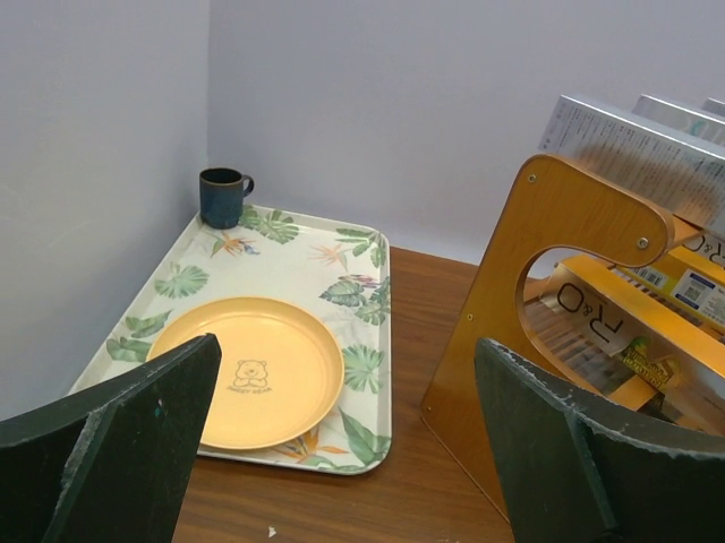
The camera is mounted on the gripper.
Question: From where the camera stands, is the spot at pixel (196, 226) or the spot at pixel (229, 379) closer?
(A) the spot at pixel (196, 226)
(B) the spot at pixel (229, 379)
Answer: (B)

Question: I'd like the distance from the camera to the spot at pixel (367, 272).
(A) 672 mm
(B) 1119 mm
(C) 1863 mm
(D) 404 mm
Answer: (A)

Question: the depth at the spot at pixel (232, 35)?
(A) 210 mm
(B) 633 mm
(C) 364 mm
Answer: (B)

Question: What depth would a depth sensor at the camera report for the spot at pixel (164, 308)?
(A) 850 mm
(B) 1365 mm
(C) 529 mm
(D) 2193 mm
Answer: (C)

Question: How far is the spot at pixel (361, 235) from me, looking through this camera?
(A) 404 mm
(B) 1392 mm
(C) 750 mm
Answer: (C)

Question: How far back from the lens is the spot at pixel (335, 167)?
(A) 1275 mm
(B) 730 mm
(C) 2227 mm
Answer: (B)

